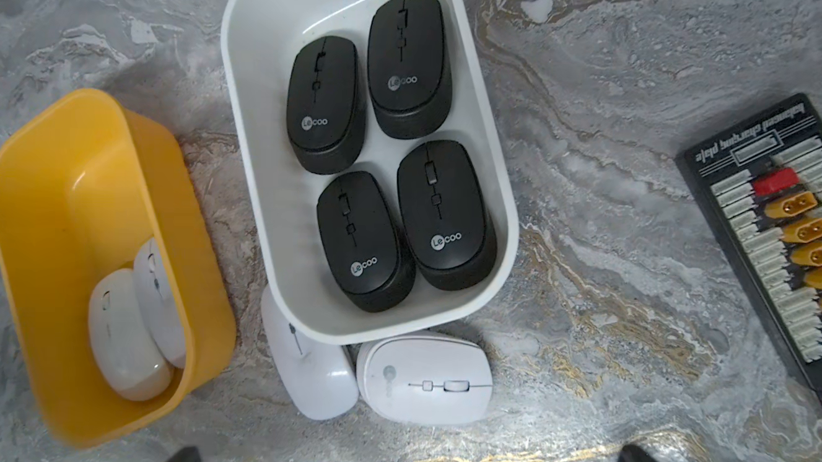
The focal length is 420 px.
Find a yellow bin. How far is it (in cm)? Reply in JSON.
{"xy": [31, 232], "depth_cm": 38.6}
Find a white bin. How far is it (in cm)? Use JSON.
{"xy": [249, 32], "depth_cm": 29.7}
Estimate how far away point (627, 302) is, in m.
0.275
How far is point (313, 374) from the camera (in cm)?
31.0
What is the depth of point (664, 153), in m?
0.272
